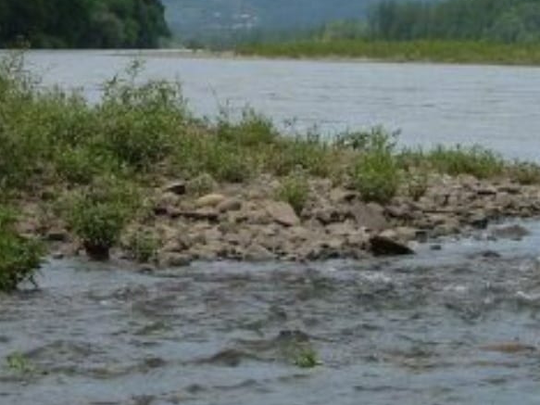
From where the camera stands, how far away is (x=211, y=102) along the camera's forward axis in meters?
43.2

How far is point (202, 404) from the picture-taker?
9.01 m

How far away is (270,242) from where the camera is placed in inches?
645

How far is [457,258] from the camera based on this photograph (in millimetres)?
16149

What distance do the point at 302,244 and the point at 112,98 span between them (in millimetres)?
6427

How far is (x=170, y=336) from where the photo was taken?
37.1ft

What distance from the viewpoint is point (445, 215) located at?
19.2 meters

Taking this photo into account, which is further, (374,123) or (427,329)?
(374,123)

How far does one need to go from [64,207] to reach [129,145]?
359 cm

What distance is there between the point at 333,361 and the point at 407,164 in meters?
12.1

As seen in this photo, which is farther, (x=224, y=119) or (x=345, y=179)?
(x=224, y=119)

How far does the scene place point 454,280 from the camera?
14445mm

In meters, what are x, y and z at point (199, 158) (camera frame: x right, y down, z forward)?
(-0.99, -0.61, 20.24)

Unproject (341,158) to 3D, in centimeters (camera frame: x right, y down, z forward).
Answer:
(108, -66, 2172)

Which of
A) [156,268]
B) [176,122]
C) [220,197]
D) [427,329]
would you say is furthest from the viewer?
[176,122]

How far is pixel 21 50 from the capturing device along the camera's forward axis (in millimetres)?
23226

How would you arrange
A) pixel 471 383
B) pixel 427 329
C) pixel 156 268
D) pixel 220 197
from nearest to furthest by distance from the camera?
pixel 471 383 → pixel 427 329 → pixel 156 268 → pixel 220 197

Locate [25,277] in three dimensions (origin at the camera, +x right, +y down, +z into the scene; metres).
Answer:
(-2.25, 0.69, 13.41)

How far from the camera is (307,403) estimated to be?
9.06m

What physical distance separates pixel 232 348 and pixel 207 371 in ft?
2.69

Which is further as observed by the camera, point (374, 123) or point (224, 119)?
point (374, 123)

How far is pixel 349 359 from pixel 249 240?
19.3ft

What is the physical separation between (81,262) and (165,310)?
2.80 m
